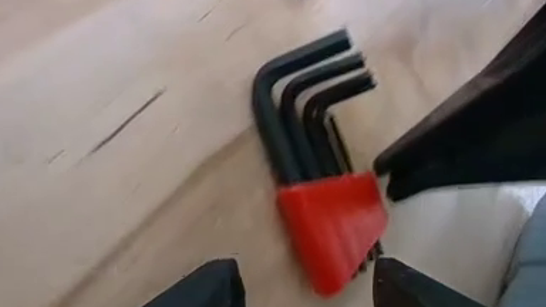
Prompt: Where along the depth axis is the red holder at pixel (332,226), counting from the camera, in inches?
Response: 4.7in.

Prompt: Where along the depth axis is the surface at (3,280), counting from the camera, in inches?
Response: 3.0in.

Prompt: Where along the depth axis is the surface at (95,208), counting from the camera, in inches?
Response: 3.5in.

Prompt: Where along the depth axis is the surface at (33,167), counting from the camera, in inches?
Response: 3.2in.

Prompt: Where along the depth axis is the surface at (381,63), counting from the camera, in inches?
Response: 6.0in.

